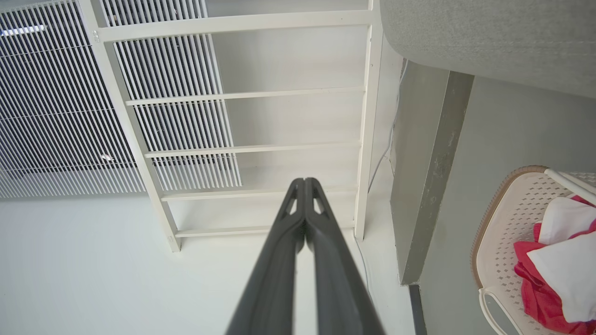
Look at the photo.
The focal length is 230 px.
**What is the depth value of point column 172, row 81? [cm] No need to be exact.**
79

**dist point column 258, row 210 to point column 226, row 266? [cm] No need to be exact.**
29

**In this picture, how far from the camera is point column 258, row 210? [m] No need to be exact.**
1.08

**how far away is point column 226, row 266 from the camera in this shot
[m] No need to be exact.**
1.03

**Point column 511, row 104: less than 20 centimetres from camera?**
no

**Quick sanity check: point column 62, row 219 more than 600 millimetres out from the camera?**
yes

